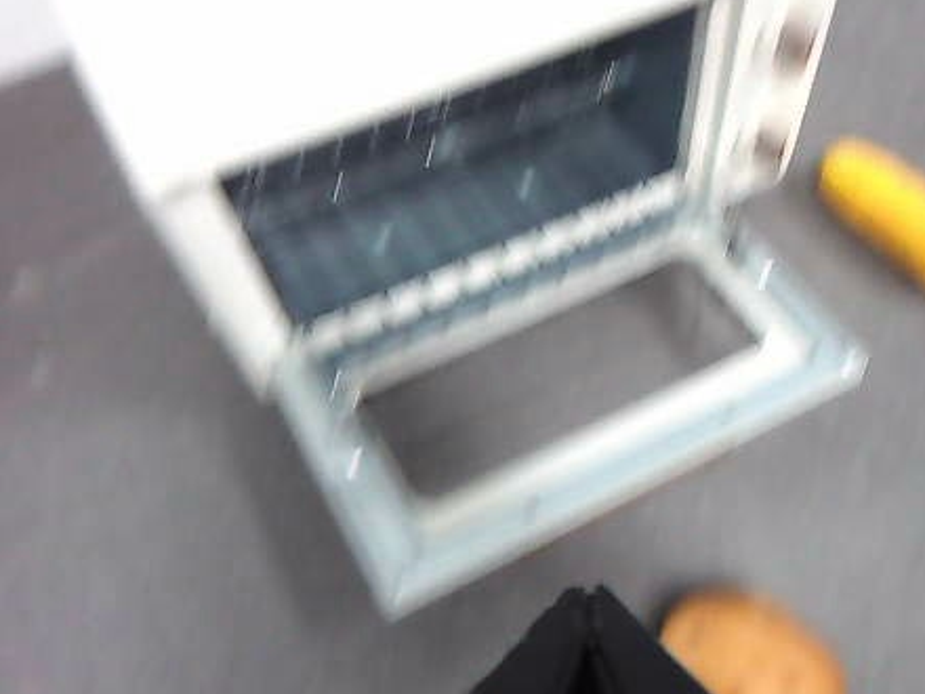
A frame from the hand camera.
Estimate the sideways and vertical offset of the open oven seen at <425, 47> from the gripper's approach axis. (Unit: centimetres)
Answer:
7.2 centimetres left; 8.0 centimetres up
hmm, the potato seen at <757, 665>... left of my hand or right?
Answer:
right
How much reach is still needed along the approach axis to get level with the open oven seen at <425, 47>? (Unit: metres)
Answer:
approximately 0.352 metres
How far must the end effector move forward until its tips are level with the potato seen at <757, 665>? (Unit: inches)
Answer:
approximately 11.1 inches
